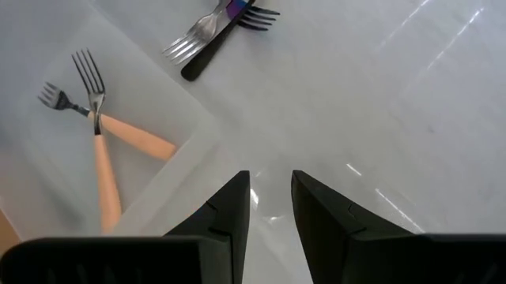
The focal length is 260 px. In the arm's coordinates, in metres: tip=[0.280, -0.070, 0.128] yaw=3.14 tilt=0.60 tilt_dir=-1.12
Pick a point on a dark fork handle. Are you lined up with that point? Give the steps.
Dark fork handle: pixel (198, 64)
Spot straight below the gripper: (305, 186)
Gap right in the image ≈ -0.105 m
Gap up in the image ≈ 0.128 m
Image right, in the arm's axes = (cos(yaw), sin(yaw)) = (cos(3.14), sin(3.14)) = (-1.000, 0.002)
Image up, in the arm's axes = (-sin(yaw), cos(yaw)) = (-0.002, -1.000)
Move = gap right * image right + gap up * image up = -0.105 * (-1.000, 0.002) + 0.128 * (-0.002, -1.000) = (0.105, -0.128) m
Target = tip + move = (0.280, -0.070) + (0.105, -0.128) = (0.385, -0.198) m
Length of the move = sqrt(0.105^2 + (-0.128)^2) = 0.166 m
Lined up (within 0.02 m)? 0.166 >= 0.02, so no
